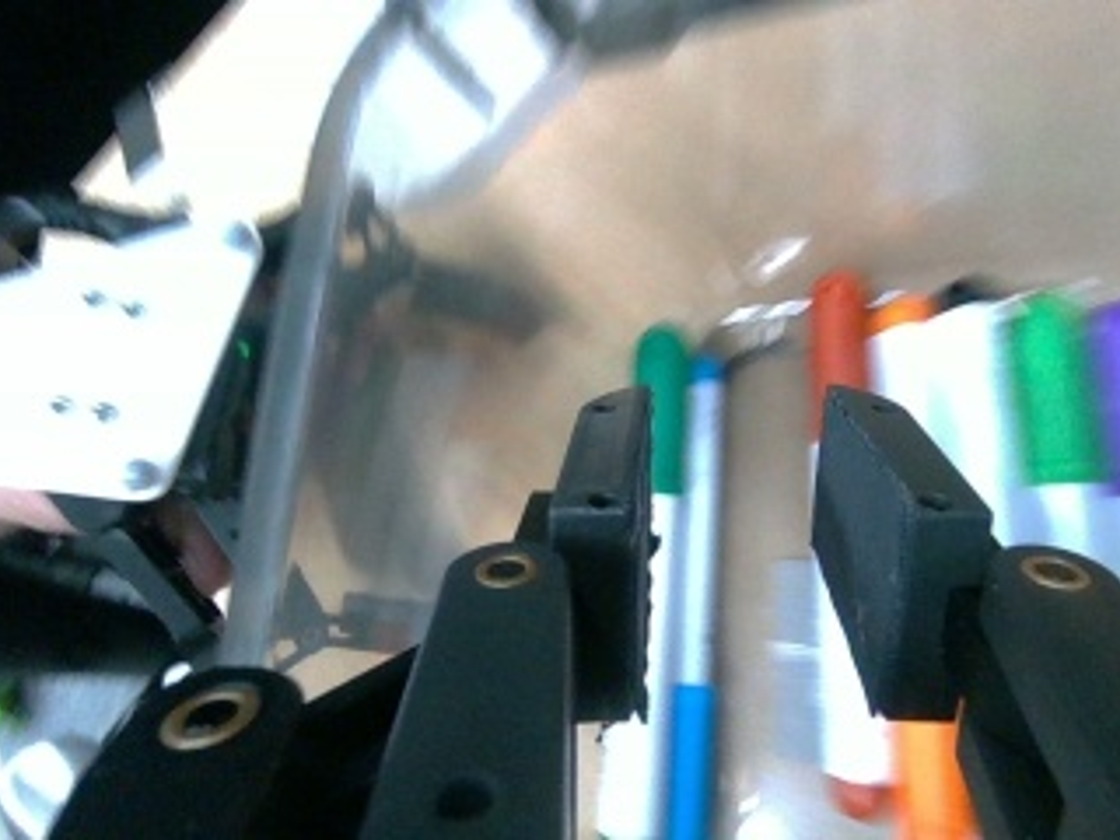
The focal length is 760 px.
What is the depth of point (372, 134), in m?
0.133
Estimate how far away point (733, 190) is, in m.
0.243
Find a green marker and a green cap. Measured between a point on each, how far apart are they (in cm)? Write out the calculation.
Green marker: at (631, 761), depth ≈ 19.7 cm
Green cap: at (1062, 446), depth ≈ 17.2 cm
Offset across the image ≈ 12.9 cm
Depth offset = 19.7 − 17.2 = 2.5 cm
Distance = √(offset across the image² + depth offset²) = √(12.9² + 2.5²) = 13.1 cm
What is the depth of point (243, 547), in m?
0.113
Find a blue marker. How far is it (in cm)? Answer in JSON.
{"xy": [691, 792], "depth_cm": 19.1}
